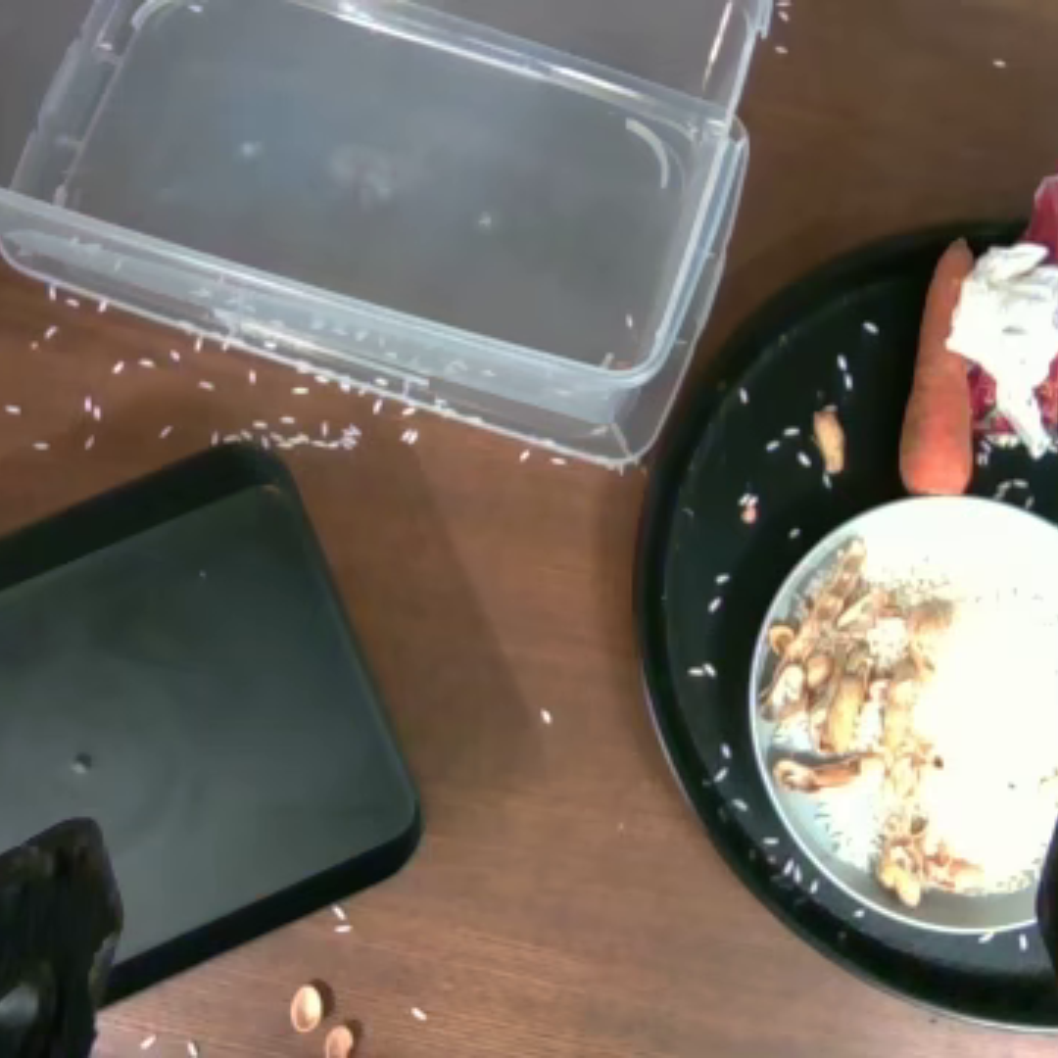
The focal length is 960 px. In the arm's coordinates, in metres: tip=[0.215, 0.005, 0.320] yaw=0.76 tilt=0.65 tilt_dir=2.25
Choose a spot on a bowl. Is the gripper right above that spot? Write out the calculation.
Bowl: pixel (974, 545)
Spot straight below the gripper: (540, 747)
Gap right in the image ≈ 0.194 m
Gap up in the image ≈ 0.090 m
Image right, in the arm's axes = (cos(yaw), sin(yaw)) = (cos(0.76), sin(0.76)) = (0.725, 0.689)
Image up, in the arm's axes = (-sin(yaw), cos(yaw)) = (-0.689, 0.725)
Move = gap right × image right + gap up × image up = 0.194 × (0.725, 0.689) + 0.090 × (-0.689, 0.725) = (0.079, 0.199) m
New position = tip + move = (0.215, 0.005) + (0.079, 0.199) = (0.294, 0.204) m
Distance to move = √(0.079² + 0.199²) = 0.214 m
Lined up (within 0.02 m)? 0.214 ≥ 0.02, so no
